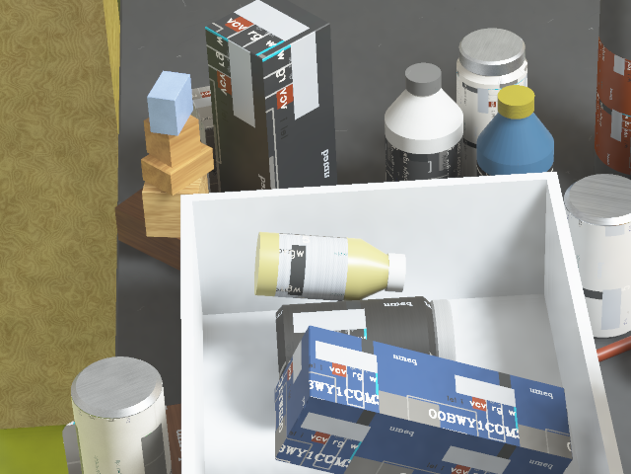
shallower of the box at pixel (412, 413) and the block at pixel (170, 103) - the box
the bottle at pixel (423, 129) distance from viewpoint - 193 cm
depth to the spot at pixel (412, 171) - 195 cm
